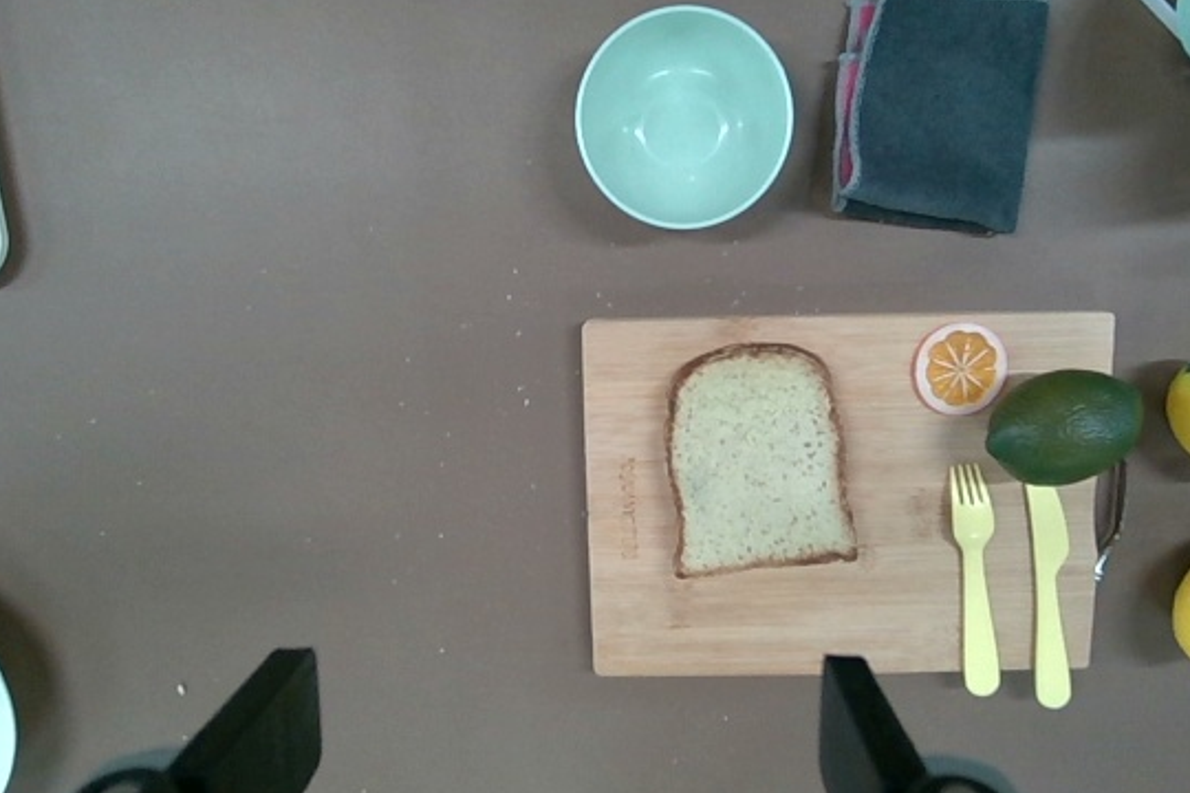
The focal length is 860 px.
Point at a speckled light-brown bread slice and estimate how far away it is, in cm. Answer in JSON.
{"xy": [759, 459], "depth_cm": 53.9}
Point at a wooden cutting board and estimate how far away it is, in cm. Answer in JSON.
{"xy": [637, 582], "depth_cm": 55.8}
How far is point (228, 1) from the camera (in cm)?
51.7
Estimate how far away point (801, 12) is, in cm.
51.0
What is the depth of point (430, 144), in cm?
52.8
